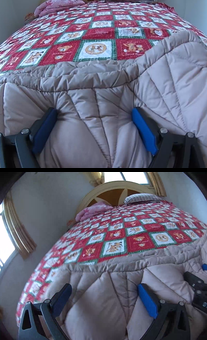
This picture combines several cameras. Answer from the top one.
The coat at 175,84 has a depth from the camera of 3.7 inches.
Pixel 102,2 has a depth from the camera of 34.6 inches.
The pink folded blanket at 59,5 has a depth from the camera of 32.5 inches.
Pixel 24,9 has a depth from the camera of 43.5 inches.
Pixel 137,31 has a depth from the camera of 10.9 inches.
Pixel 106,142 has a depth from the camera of 3.3 inches.
